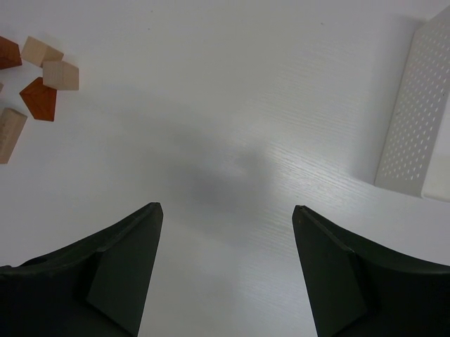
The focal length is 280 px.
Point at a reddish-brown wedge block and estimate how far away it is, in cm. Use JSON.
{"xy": [38, 96], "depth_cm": 35.4}
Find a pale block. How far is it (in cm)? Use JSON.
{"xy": [36, 52], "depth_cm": 34.6}
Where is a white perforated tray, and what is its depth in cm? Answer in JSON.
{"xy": [415, 166], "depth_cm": 26.9}
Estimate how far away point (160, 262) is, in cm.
37.6
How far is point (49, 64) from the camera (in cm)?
34.4
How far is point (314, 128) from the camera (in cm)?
35.0
